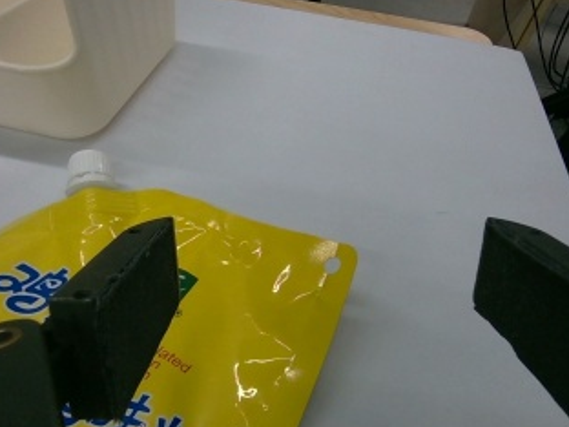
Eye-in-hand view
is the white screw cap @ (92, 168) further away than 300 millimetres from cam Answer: no
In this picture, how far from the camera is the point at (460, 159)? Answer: 234 millimetres
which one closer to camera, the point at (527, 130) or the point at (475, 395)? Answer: the point at (475, 395)
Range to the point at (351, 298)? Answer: 170 millimetres
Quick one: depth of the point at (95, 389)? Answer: 65 millimetres
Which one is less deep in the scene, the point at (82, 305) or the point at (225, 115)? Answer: the point at (82, 305)
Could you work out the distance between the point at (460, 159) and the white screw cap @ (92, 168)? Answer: 200 millimetres
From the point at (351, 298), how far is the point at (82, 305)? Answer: 126 millimetres
